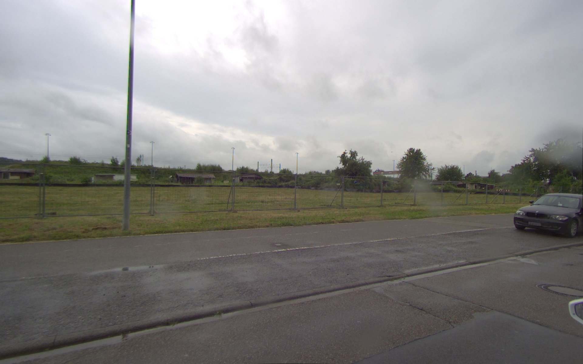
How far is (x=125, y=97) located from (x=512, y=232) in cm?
1236

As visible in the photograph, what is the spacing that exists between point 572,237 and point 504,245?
405 cm

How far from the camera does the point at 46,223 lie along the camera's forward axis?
826 centimetres

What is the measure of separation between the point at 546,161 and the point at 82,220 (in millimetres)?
82449

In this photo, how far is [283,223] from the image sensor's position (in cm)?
988

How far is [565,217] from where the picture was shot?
401 inches

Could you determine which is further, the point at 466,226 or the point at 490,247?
the point at 466,226

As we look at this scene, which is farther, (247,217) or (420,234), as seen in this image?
(247,217)

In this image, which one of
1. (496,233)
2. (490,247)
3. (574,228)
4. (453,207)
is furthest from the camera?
(453,207)

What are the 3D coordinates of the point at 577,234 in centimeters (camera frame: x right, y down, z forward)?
(968, 165, 1021)

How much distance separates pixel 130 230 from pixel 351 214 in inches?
314

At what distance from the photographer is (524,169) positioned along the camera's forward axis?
69495mm

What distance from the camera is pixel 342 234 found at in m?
8.35

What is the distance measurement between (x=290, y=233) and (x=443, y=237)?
14.3 feet

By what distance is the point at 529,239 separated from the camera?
8659mm

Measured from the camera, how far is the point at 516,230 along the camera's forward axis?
1062 centimetres

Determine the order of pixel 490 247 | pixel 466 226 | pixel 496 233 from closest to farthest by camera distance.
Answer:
pixel 490 247, pixel 496 233, pixel 466 226

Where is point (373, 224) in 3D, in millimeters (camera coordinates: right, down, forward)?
(2716, 1327, 10221)

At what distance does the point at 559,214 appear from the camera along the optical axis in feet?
33.9

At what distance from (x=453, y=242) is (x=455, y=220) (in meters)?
4.59

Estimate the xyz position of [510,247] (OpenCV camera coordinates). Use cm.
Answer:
(551, 155, 758)

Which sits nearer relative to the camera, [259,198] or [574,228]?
[574,228]

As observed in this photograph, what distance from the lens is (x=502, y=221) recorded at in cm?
1217
